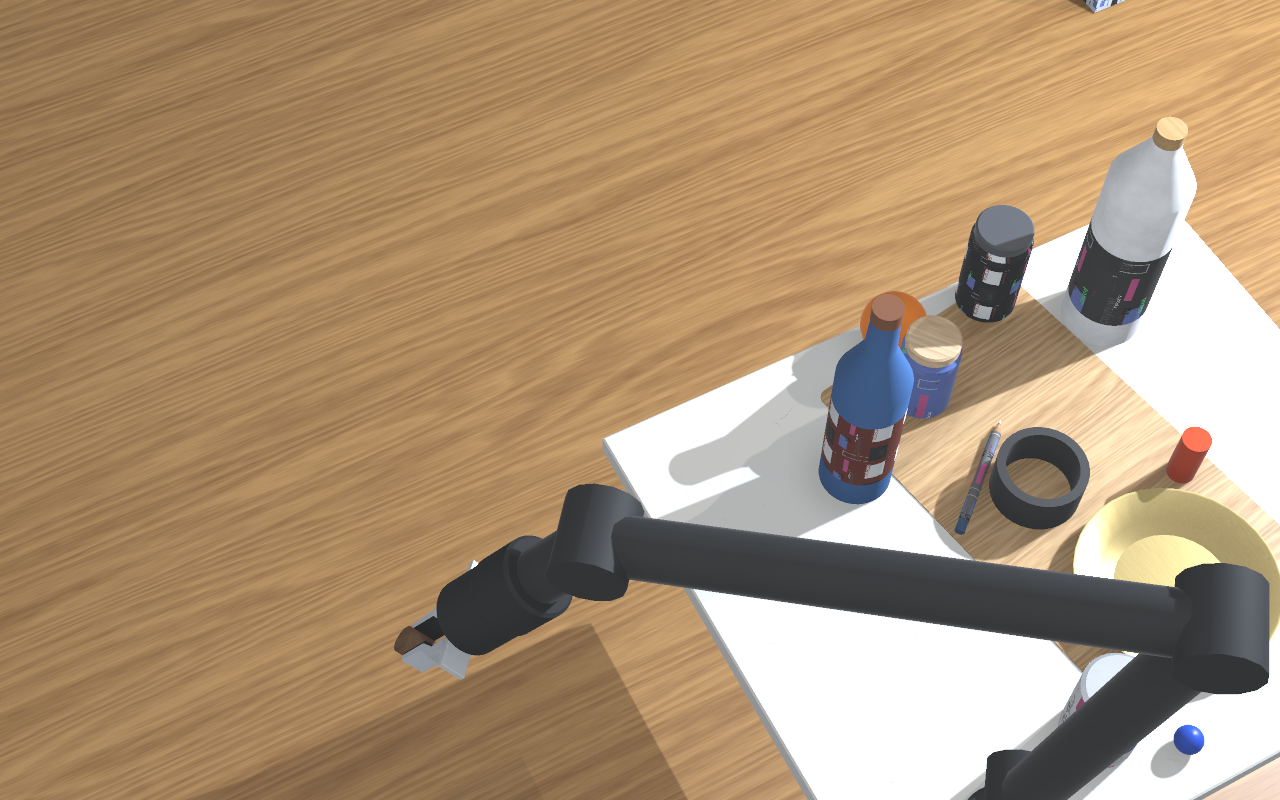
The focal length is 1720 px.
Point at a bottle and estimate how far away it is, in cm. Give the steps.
Position in the image: (1130, 237)
Edges: (1093, 213), (1172, 247)
Span in the image = sqrt((1172 - 1093)^2 + (247 - 213)^2) = 86 px
Real span: about 8.6 cm
Distance = focal length * real span / span in the image = 1720 * 8.6 / 86 = 172.0 cm
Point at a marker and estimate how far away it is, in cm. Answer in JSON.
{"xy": [978, 480], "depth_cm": 180.2}
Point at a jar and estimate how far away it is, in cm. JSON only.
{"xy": [932, 363], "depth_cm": 176.3}
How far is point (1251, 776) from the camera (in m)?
2.413
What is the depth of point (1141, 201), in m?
1.707
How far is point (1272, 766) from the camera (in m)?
2.421
